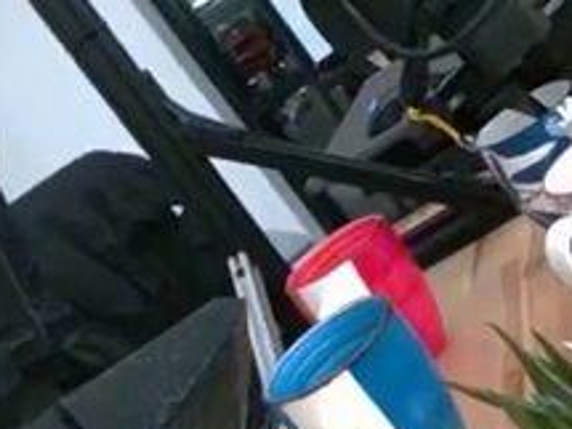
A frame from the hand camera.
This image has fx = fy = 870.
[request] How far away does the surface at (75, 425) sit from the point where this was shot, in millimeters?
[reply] 73 millimetres
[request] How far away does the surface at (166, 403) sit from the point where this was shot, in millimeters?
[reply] 76 millimetres
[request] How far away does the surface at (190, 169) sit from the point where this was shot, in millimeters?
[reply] 835 millimetres
